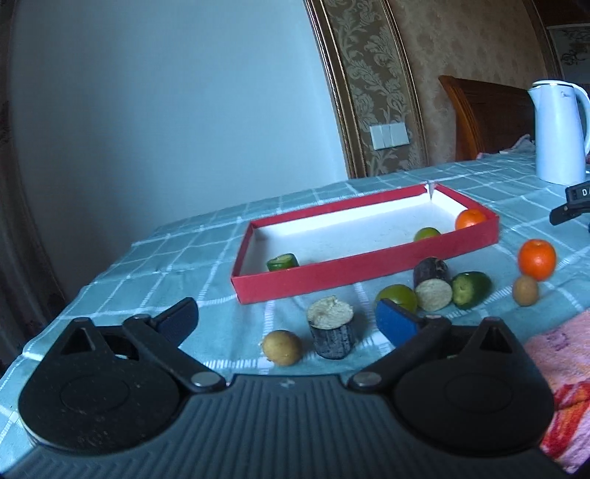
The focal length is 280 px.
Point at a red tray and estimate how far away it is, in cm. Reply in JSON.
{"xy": [332, 275], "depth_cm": 26.3}
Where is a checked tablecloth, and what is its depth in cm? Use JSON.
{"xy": [207, 254], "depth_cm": 44.7}
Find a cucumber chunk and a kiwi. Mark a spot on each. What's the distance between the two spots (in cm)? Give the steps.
Cucumber chunk: at (470, 289), depth ~ 17.9 cm
Kiwi: at (281, 347), depth ~ 17.8 cm
Offset in the image plane ~ 15.2 cm
Depth offset = 17.9 - 17.8 = 0.1 cm
Straight-line distance = sqrt(offset in the image plane**2 + depth offset**2) = sqrt(15.2**2 + 0.1**2) = 15.2 cm
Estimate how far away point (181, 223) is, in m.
0.71
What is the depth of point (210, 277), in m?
0.36
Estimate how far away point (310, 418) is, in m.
0.05
